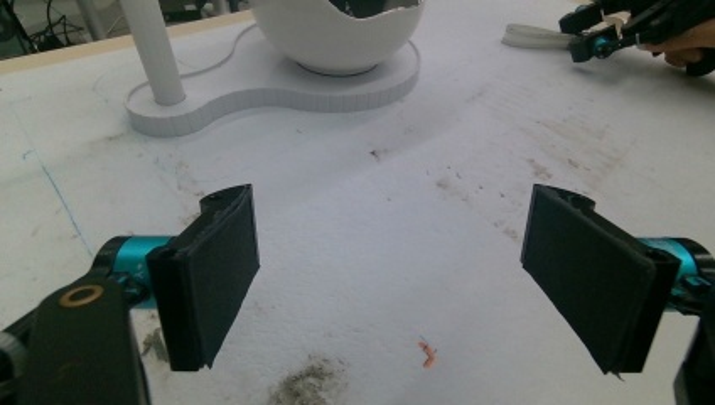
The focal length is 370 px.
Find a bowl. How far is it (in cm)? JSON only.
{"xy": [338, 36], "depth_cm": 24.6}
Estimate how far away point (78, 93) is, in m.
0.274
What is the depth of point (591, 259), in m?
0.080
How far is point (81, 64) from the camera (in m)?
0.302
